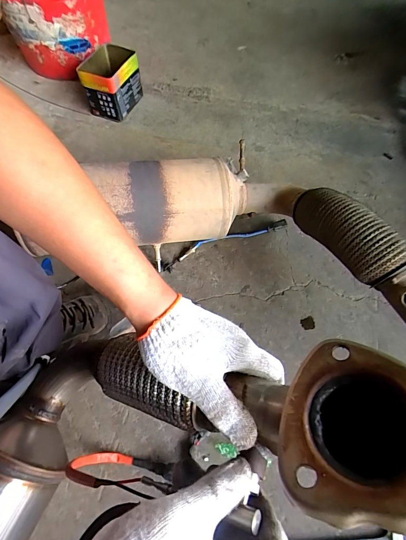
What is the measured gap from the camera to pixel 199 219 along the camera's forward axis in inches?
19.52

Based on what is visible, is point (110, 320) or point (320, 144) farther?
point (320, 144)

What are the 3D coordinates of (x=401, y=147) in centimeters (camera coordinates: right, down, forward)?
(49.1, -30.3, 74.1)

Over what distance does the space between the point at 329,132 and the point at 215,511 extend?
0.81 meters

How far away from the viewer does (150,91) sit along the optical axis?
76.9cm

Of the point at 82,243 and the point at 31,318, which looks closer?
the point at 82,243

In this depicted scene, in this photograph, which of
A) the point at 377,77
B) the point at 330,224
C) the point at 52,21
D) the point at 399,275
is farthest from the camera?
the point at 377,77

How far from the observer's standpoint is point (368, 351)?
21.5cm

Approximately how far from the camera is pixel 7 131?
0.22 metres

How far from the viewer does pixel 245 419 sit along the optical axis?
0.24 m

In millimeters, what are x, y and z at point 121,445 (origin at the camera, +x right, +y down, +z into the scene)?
(-124, 265, 454)

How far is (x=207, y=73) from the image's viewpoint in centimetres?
77.1

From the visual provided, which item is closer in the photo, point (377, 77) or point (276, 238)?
point (276, 238)

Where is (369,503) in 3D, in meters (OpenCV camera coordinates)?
(0.090, 0.126, 0.162)

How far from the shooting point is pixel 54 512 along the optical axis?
414 mm

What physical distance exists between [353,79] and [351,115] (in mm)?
166

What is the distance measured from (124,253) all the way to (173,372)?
4.28 inches

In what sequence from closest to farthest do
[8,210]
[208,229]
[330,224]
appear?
1. [8,210]
2. [330,224]
3. [208,229]

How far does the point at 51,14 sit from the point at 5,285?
2.475 feet

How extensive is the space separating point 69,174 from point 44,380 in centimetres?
29.1

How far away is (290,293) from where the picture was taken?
0.56 metres

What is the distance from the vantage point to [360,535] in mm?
399

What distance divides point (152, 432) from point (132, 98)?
723 mm
